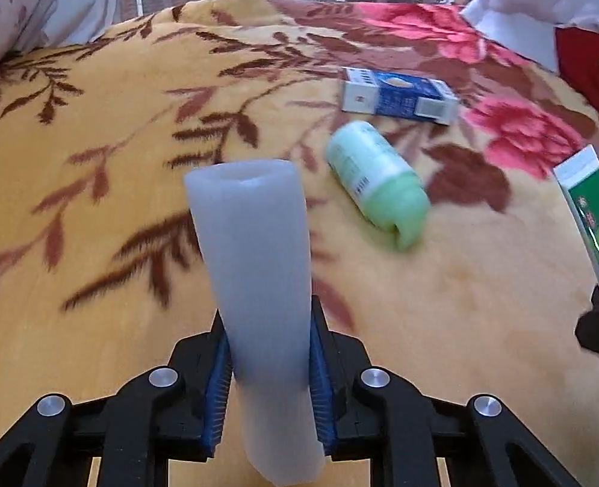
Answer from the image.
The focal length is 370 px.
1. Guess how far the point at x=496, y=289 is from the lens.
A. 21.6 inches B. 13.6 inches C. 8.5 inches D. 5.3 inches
C.
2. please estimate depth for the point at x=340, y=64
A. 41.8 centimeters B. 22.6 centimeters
A.
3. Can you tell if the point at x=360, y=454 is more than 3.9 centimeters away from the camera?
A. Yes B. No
A.
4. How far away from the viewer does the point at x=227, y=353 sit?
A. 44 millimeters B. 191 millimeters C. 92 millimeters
C.
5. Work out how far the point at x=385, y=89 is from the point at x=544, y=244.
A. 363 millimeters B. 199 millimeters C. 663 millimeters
B.
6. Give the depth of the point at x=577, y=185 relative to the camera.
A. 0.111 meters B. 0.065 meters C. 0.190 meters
A.
